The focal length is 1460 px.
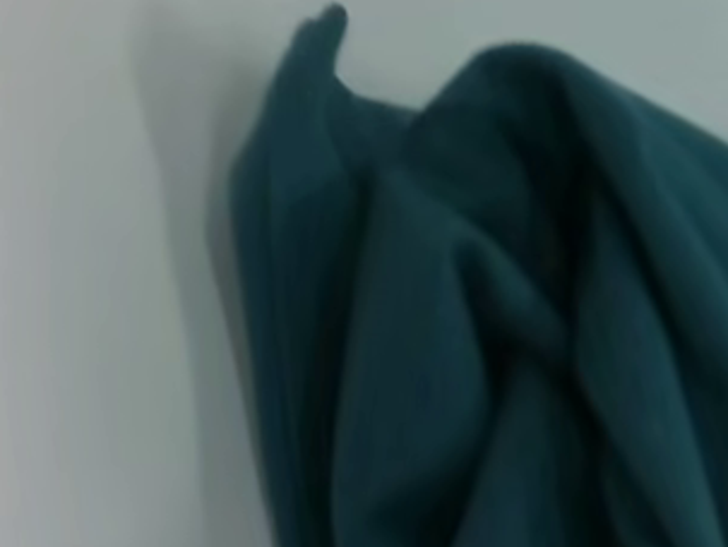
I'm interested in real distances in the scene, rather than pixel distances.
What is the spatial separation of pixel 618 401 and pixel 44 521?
3.74 inches

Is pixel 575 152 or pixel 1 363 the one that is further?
pixel 575 152

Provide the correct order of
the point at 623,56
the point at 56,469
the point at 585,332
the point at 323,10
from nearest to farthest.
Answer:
the point at 56,469 → the point at 585,332 → the point at 323,10 → the point at 623,56

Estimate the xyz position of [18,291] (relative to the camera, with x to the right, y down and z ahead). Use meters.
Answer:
(-0.055, 0.003, 0.236)

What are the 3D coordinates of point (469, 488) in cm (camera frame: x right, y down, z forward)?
(1.7, 3.5, 23.9)

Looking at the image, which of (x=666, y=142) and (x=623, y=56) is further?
(x=623, y=56)

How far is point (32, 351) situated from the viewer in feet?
0.76

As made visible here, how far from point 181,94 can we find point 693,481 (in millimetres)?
119

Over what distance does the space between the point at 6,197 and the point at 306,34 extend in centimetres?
7.1

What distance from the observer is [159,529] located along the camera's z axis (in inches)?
8.84

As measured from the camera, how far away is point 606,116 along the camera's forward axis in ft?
0.88

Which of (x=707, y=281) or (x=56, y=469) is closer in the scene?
(x=56, y=469)

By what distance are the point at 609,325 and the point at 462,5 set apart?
4.53 inches

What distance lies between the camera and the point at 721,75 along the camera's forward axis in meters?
0.38

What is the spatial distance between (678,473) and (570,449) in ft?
0.06

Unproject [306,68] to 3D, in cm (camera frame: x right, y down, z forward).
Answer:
(-1.1, -3.9, 27.8)

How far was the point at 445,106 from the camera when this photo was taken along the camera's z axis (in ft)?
0.91

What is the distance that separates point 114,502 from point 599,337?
8.7 centimetres

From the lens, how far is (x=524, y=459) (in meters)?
0.24

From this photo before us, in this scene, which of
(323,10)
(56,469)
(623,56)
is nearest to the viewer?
(56,469)

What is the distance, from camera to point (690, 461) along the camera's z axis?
23.8 cm

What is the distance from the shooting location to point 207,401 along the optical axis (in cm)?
24.3

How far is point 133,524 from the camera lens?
223mm
